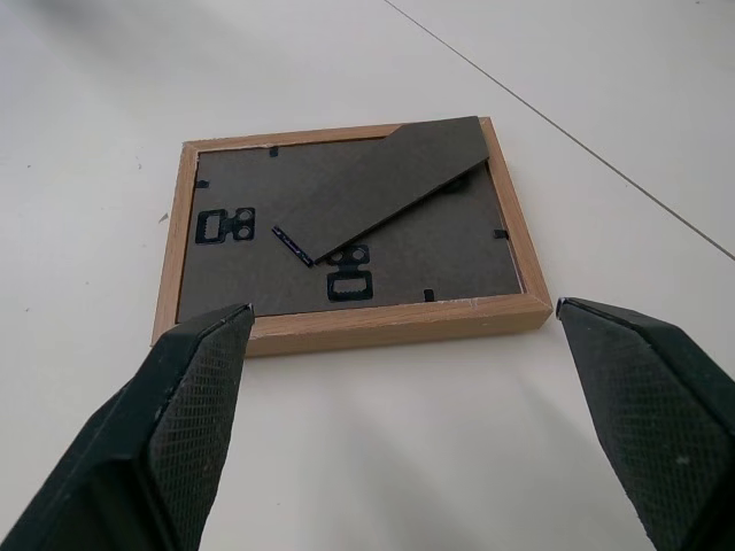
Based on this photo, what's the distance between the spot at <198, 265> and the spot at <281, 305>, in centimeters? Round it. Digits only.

4

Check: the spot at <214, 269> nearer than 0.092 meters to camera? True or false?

False.

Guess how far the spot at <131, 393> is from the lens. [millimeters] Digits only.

64

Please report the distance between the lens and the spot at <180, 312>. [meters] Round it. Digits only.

0.18

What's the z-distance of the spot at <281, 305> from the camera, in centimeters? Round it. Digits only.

17

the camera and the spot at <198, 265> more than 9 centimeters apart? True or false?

True.

